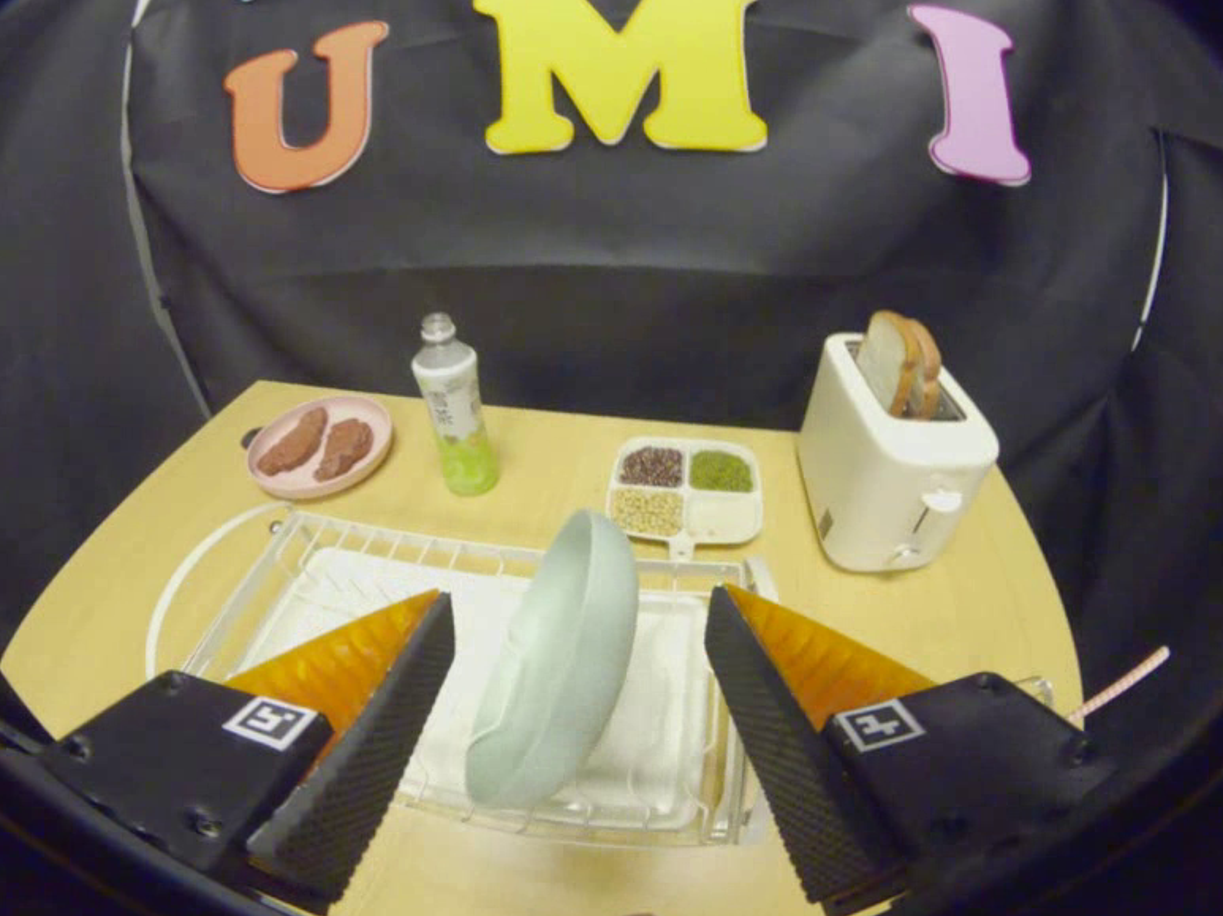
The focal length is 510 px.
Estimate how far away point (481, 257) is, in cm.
63.8
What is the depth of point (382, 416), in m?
0.634
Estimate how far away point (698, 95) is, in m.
0.480
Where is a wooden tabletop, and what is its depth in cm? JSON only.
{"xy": [988, 595], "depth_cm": 34.9}
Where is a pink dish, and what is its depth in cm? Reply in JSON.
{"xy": [320, 446], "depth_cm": 58.5}
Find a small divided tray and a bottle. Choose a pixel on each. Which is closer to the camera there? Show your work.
Small divided tray: pixel (687, 489), depth ≈ 52.1 cm
Bottle: pixel (454, 405), depth ≈ 46.7 cm
Compare the depths: 46.7 < 52.1
Answer: bottle
